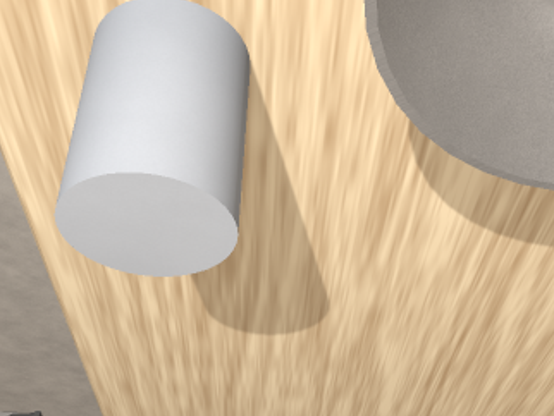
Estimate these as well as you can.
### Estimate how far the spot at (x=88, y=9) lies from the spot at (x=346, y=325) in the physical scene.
about 213 mm

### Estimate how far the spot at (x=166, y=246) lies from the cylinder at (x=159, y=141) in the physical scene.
about 34 mm

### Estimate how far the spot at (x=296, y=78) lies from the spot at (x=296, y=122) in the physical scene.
about 21 mm

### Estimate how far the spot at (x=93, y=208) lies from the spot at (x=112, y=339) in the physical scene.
about 218 mm

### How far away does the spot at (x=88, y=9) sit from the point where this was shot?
about 257 mm

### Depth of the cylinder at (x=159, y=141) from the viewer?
about 217 mm

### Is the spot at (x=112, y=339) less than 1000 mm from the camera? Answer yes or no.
yes

